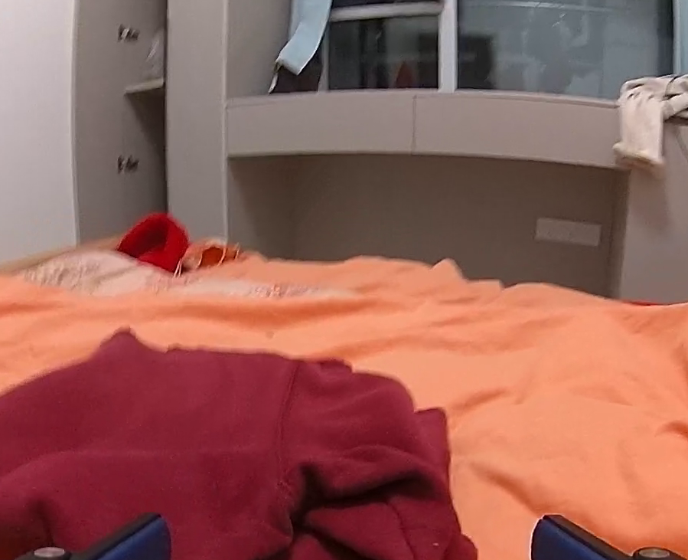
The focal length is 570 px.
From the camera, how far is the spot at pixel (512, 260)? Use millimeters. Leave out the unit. 2219
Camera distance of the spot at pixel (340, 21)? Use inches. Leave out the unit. 99.3
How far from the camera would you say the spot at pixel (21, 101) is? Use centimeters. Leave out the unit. 176.0
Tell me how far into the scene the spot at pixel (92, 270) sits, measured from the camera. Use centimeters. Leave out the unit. 103.5
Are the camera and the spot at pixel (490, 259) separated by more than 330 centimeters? Nope
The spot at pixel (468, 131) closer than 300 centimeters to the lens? Yep
